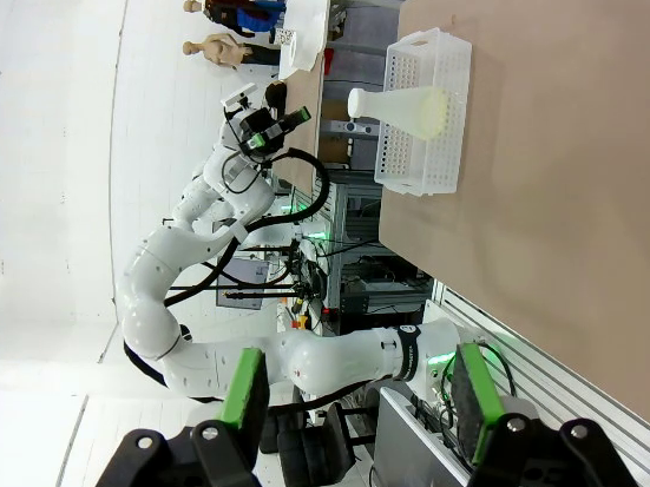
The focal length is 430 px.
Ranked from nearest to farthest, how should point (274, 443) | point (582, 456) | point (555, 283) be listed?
point (582, 456) < point (555, 283) < point (274, 443)

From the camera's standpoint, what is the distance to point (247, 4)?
305.3cm

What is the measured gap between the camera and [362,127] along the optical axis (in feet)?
5.932

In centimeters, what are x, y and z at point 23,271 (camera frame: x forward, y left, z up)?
(362.1, 311.1, -27.8)

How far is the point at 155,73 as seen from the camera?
3491 millimetres

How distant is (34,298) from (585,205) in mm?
4740

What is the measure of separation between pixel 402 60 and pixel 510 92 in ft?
1.015

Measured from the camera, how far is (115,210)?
3.766 metres

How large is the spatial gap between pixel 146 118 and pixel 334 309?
2.731 meters

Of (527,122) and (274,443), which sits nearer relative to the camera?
(527,122)

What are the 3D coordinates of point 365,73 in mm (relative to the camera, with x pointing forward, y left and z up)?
(3112, -300, 1312)

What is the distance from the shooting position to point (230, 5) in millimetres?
2989

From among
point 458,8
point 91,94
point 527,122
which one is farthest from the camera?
point 91,94

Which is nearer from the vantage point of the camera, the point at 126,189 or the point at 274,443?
the point at 274,443

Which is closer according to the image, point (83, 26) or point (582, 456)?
point (582, 456)

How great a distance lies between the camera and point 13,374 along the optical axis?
304.5cm

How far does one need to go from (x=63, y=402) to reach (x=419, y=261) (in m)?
3.349

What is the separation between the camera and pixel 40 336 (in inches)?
145.80

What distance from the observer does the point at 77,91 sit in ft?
10.902

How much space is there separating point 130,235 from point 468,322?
3.730 m

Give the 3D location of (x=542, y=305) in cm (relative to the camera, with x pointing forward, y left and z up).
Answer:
(50.9, -28.5, -8.2)

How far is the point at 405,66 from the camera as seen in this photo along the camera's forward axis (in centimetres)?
81.8

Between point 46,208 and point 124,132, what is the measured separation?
3.560 ft
